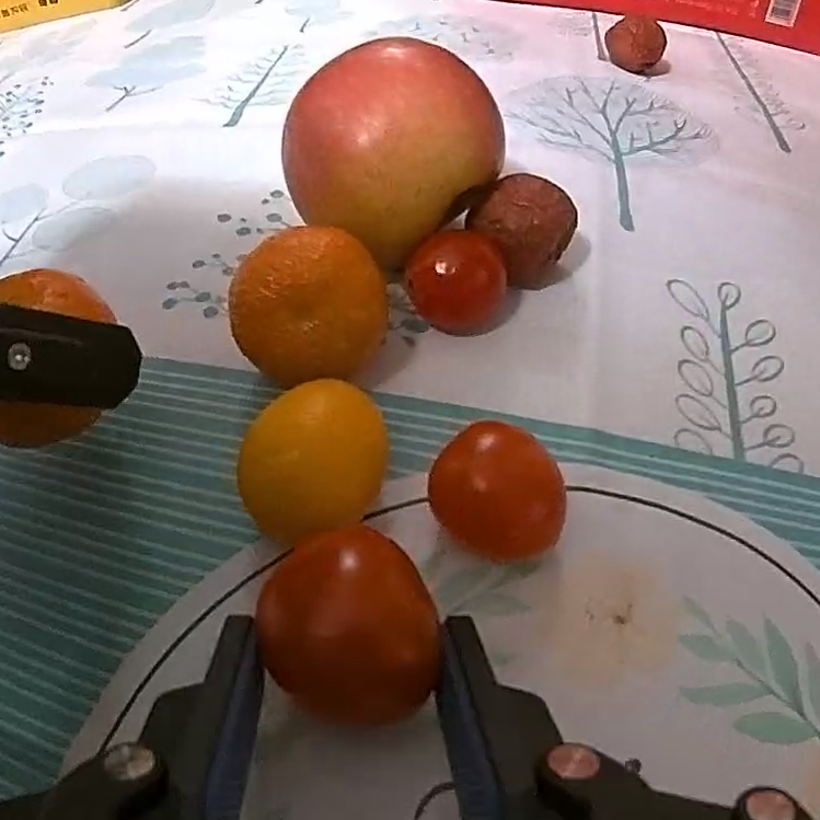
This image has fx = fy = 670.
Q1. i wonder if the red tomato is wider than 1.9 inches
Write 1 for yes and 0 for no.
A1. 0

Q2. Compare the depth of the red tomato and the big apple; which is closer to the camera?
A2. The red tomato is nearer the lens.

